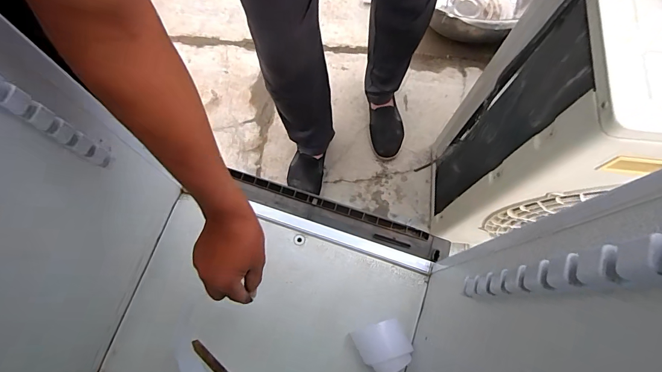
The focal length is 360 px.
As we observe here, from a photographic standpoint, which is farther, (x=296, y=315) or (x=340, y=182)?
(x=340, y=182)

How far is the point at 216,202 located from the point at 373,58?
27.81 inches

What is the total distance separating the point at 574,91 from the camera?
0.47 m

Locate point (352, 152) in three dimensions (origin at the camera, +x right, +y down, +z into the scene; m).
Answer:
(0.065, -0.104, 1.163)

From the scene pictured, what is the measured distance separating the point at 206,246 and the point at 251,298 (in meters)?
0.11

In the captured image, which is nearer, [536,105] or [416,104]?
[536,105]

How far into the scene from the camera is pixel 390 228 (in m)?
0.78

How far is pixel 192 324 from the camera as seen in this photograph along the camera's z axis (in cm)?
65.2

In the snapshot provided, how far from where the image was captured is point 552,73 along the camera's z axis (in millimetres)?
535

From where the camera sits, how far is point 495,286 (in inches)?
13.72

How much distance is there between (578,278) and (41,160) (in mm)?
686

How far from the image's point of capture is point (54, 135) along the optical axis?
0.39 metres

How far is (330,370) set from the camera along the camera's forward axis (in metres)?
0.63

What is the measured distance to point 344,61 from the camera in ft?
4.12

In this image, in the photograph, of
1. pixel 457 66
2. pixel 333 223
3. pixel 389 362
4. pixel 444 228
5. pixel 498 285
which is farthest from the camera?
pixel 457 66

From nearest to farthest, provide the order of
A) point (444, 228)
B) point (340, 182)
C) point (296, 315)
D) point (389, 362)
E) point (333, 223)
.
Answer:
point (389, 362) → point (296, 315) → point (333, 223) → point (444, 228) → point (340, 182)

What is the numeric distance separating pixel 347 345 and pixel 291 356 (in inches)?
4.09

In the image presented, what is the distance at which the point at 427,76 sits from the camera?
123.7cm

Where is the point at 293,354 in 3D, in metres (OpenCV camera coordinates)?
(-0.069, 0.307, 0.646)

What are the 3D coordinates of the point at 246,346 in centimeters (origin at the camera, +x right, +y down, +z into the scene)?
(-15.6, 29.6, 65.2)

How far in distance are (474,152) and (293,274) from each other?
0.45 meters

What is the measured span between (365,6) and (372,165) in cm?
60.5

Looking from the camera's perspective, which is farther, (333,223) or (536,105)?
(333,223)
